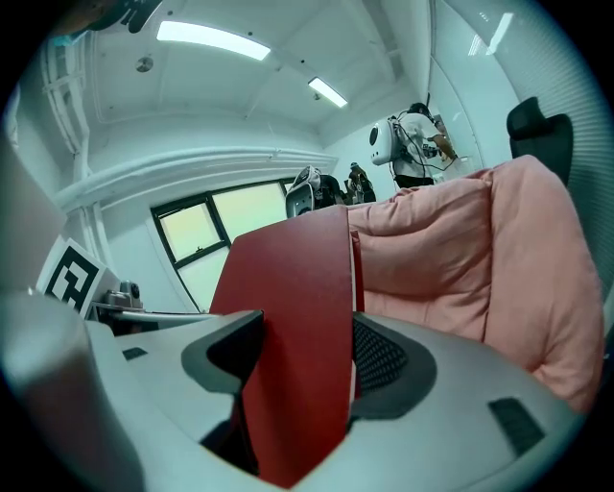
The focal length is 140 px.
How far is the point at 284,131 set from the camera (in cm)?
286.9

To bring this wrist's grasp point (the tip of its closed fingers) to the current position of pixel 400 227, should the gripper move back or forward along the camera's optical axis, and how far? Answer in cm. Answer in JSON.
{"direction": "forward", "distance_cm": 14.2}

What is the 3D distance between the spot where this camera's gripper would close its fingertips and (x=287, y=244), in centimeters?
5.3

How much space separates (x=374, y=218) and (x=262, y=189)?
115.79 inches

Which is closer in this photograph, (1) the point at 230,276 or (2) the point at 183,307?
(1) the point at 230,276

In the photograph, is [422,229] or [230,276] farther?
[422,229]

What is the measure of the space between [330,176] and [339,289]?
5.537 feet

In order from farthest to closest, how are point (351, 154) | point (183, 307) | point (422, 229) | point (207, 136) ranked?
1. point (351, 154)
2. point (207, 136)
3. point (183, 307)
4. point (422, 229)

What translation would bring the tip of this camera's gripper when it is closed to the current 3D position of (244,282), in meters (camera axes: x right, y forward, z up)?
(-0.049, 0.010, 0.019)

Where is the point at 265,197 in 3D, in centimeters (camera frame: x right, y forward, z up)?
(-90.3, 284.6, 92.7)

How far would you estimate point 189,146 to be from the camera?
145.6cm

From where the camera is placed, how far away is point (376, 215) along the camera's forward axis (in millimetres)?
289

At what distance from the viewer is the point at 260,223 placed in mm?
2690

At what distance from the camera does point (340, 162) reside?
12.506ft

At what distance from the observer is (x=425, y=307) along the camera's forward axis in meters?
0.229

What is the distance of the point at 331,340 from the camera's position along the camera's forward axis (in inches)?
2.81

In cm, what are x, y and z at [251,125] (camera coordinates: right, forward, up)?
(-110.6, 223.7, 226.3)

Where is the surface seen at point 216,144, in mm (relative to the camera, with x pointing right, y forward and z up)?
(-1439, 1762, 1517)

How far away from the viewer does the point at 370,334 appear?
0.201 feet

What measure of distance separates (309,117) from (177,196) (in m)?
3.642

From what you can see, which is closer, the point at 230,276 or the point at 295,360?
the point at 295,360

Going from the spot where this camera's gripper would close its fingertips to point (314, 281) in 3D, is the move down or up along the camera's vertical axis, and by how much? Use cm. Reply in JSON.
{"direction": "up", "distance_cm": 2.7}

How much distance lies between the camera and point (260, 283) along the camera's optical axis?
0.357 feet

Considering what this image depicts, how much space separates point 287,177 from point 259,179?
2.686ft

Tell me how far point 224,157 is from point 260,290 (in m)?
2.212

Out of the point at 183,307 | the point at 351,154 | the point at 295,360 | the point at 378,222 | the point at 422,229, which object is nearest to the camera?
the point at 295,360

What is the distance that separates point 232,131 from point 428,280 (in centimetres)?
305.7
